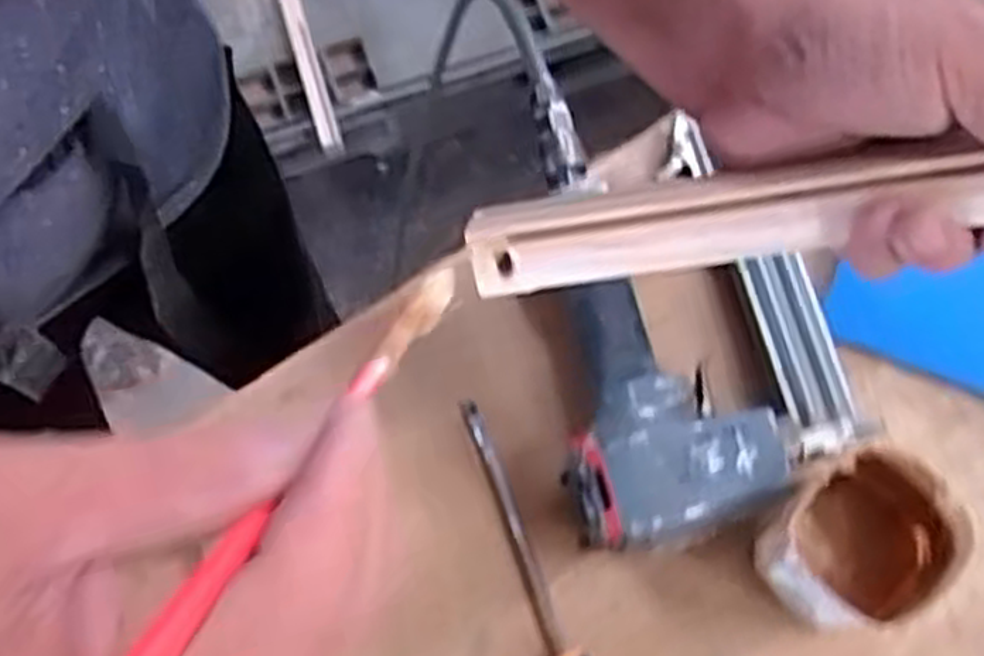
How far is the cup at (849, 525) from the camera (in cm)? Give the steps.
Edges: (937, 475), (795, 617)
Physical size ~ 10.1 cm
Size in the image = sqrt((937 - 795)**2 + (617 - 475)**2) = 201 px
Focal length ~ 1010 px
Distance from the camera = focal length * physical size / size in the image = 1010 * 10.1 / 201 = 50.8 cm
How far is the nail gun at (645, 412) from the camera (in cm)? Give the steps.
Edges: (551, 90), (591, 547)
Physical size ~ 24.7 cm
Size in the image = sqrt((591 - 551)**2 + (547 - 90)**2) = 459 px
Distance from the camera = focal length * physical size / size in the image = 1010 * 24.7 / 459 = 54.4 cm
